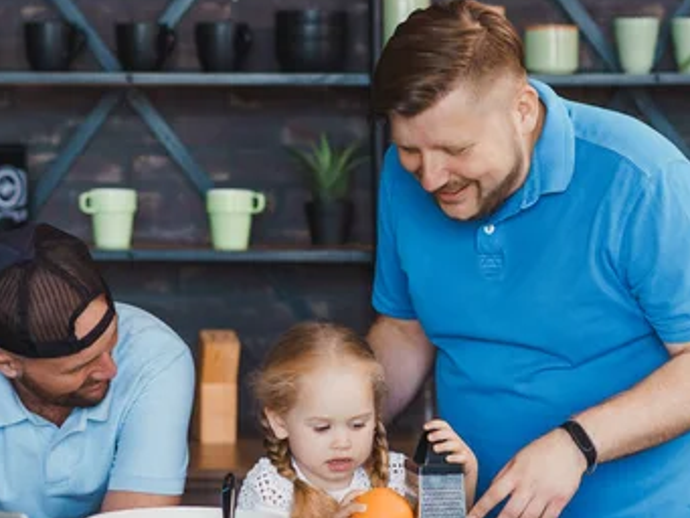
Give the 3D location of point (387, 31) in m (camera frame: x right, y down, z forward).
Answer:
(0.10, -0.53, 4.07)

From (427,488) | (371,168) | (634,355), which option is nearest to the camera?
(427,488)

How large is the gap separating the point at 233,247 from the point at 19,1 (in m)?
0.88

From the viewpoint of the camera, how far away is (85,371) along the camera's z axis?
2444mm

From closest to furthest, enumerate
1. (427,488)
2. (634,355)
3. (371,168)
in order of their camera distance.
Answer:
(427,488) → (634,355) → (371,168)

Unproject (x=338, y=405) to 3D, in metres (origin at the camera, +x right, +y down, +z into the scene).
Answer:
(-0.01, 0.23, 2.76)

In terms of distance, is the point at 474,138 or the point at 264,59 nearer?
the point at 474,138

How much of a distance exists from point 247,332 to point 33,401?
1856 mm

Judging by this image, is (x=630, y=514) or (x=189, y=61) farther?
(x=189, y=61)

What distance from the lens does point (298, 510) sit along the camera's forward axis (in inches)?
108

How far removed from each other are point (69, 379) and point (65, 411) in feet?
0.48

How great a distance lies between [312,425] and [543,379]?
0.38 metres

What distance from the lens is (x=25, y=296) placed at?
2.36 m

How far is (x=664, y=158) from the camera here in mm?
2560

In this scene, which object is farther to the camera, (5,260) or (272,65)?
(272,65)

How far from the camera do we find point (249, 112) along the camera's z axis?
14.4 feet

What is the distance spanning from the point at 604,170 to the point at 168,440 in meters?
0.75

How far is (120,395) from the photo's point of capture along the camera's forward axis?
2.57 metres

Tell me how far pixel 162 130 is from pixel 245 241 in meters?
0.44

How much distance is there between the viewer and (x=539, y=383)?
266 cm

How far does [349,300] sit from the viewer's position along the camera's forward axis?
440 centimetres

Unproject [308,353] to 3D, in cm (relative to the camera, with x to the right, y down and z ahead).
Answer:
(-6, 15, 283)

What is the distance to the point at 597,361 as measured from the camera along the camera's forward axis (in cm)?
263
